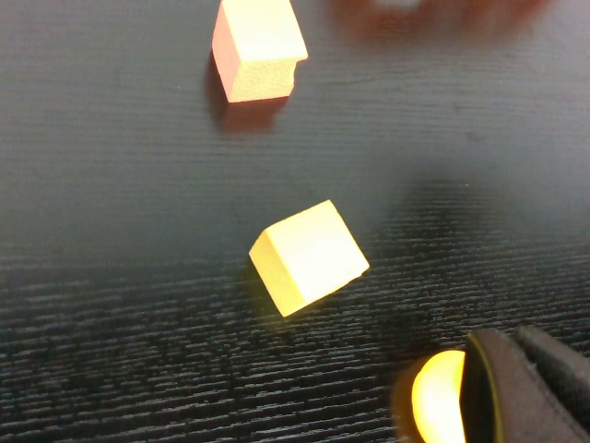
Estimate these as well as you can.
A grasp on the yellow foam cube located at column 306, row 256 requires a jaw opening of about 4.8 cm.
